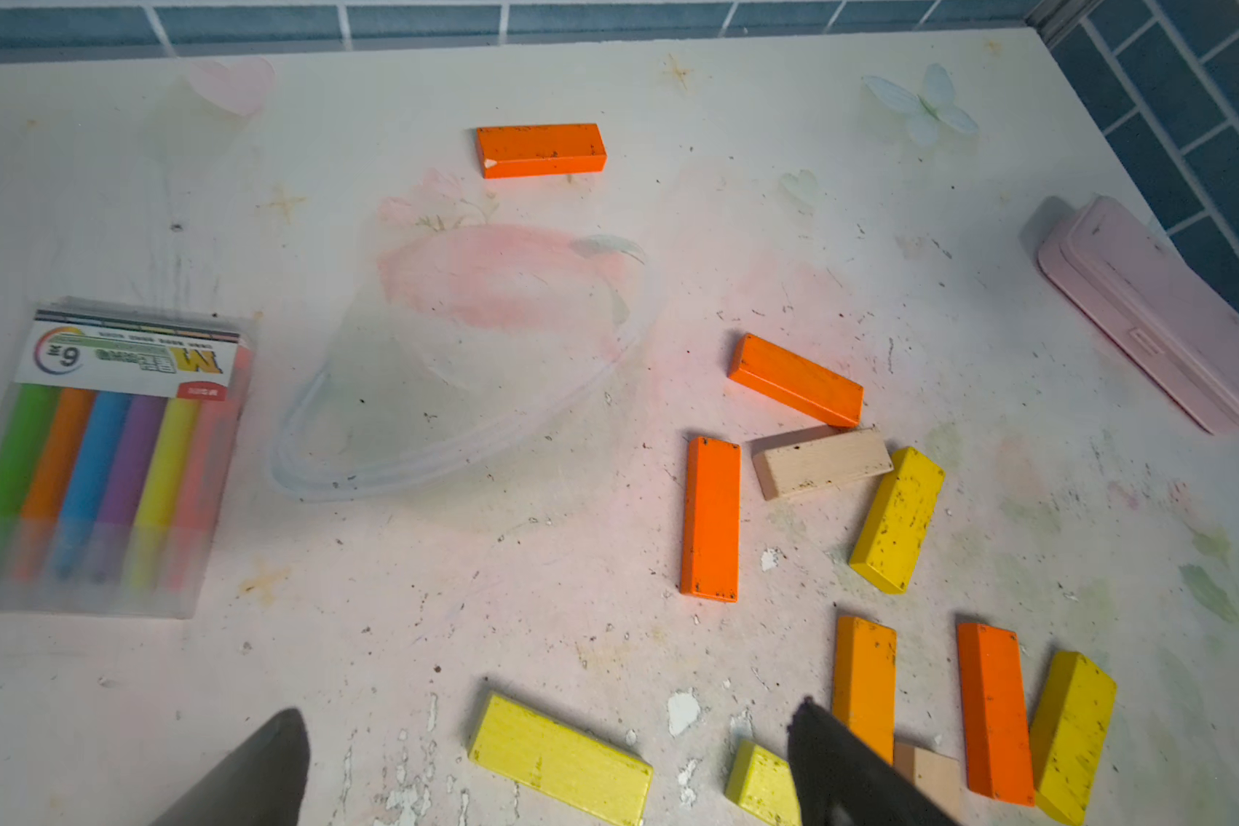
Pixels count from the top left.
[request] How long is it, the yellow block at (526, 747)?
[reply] 8.8 cm.
